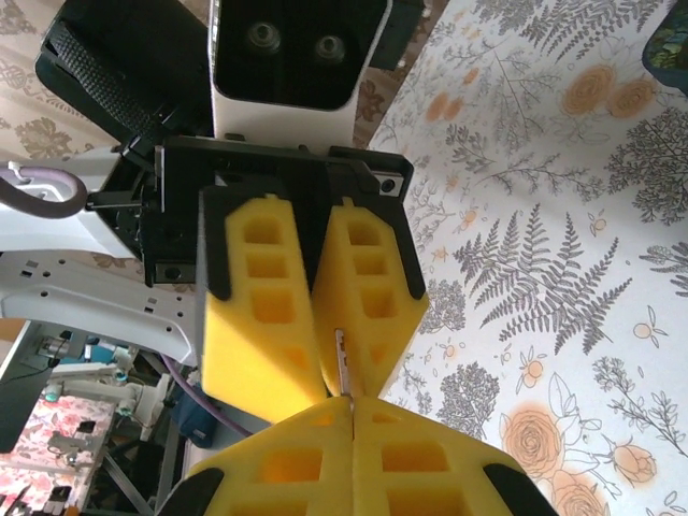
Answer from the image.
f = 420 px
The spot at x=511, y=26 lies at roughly 17 in from the camera.
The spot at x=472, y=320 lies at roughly 13 in from the camera.
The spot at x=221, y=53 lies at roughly 5 in from the camera.
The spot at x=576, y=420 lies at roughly 9 in from the camera.
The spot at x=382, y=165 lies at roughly 7 in from the camera.
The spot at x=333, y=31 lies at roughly 5 in from the camera.
